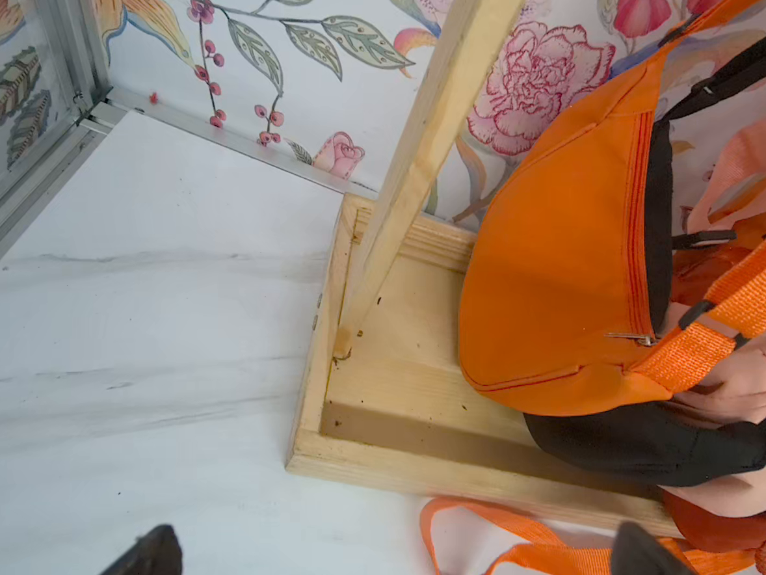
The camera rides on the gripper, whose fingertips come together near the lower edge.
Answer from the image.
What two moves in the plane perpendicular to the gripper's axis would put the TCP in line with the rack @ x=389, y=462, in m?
left by 0.007 meters, then down by 0.143 meters
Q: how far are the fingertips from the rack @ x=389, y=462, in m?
~0.217 meters
